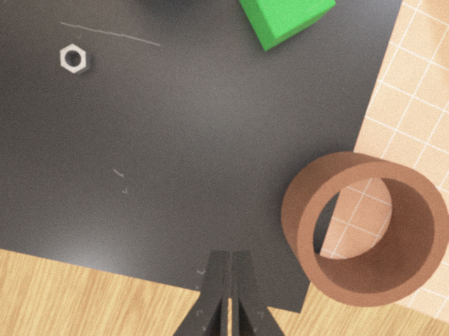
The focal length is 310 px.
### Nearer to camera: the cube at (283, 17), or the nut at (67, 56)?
The cube

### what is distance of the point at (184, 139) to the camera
22.7 centimeters

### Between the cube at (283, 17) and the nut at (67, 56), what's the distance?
14.3 centimeters

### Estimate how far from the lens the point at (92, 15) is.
21.1 centimeters

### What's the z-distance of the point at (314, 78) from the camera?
22.2 centimeters

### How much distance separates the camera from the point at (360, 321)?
108.4 centimeters

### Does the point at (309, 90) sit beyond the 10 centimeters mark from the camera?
Yes

